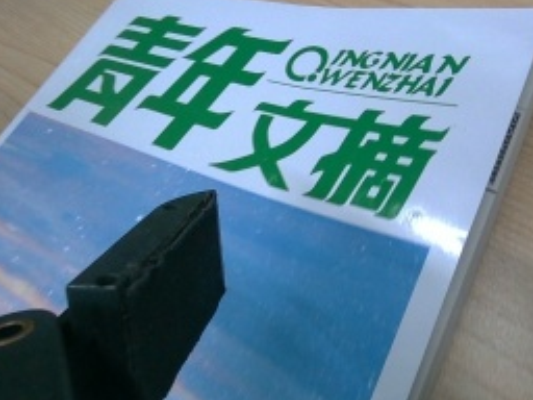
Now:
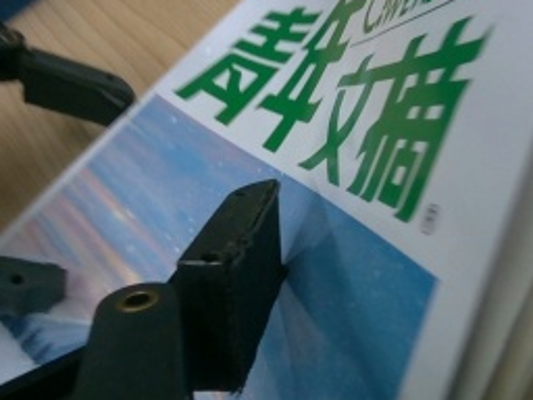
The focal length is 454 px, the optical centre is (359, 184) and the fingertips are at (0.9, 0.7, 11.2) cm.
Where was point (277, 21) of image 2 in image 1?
[148, 27]
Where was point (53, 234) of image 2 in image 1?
out of view
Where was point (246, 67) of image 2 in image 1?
[120, 71]
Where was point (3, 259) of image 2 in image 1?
out of view
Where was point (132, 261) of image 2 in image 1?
[17, 270]
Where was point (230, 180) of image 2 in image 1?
[117, 176]
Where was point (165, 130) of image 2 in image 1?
[41, 141]
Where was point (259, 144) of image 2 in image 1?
[148, 142]
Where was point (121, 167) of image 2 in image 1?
out of view
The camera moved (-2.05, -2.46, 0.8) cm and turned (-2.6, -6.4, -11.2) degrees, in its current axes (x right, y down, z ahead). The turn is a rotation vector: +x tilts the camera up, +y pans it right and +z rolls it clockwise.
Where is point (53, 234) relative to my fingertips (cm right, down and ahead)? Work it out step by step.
Match in image 1: out of view, so can't triangulate
Depth: about 16.3 cm
Right of the camera = (x - centre x) * depth / focal length = (53 - 359) * 16.3 / 454 = -11.0 cm
Down from the camera = (y - centre y) * depth / focal length = (234 - 184) * 16.3 / 454 = 1.8 cm
From the fingertips = (right, down, depth) - fingertips = (-11.0, 1.8, 16.3) - (0.9, 0.7, 11.2) = (-11.9, 1.1, 5.1) cm
Between the fingers? no
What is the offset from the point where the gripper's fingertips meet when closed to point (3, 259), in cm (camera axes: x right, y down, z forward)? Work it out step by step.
Match in image 1: out of view, so can't triangulate
Depth: about 13.0 cm
Right of the camera = (x - centre x) * depth / focal length = (3 - 359) * 13.0 / 454 = -10.2 cm
Down from the camera = (y - centre y) * depth / focal length = (259 - 184) * 13.0 / 454 = 2.1 cm
From the fingertips = (right, down, depth) - fingertips = (-10.2, 2.1, 13.0) - (0.9, 0.7, 11.2) = (-11.1, 1.4, 1.8) cm
Between the fingers? no
